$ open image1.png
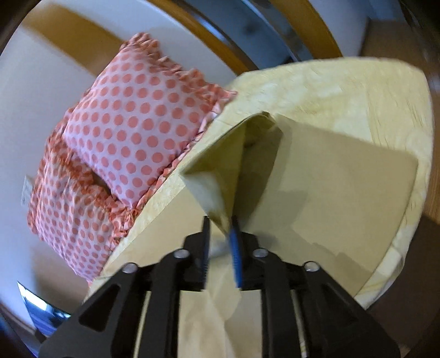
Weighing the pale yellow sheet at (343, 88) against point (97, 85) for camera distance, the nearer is the pale yellow sheet at (343, 88).
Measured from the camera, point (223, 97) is 15.6 inches away.
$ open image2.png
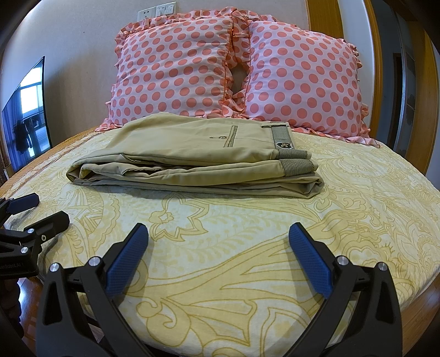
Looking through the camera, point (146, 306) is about 2.5 inches away.
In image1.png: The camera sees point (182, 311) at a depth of 5.3 inches.
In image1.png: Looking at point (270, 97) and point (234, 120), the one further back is point (234, 120).
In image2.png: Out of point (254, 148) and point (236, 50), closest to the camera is point (254, 148).
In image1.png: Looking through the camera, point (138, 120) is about 14.1 inches away.
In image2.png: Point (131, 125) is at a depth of 11.5 inches.
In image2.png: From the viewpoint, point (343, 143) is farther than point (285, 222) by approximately 8.5 inches.
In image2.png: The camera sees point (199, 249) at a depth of 4.0 inches.
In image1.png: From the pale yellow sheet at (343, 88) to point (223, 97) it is 12.1 inches.
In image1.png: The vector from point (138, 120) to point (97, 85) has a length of 8.1 inches.
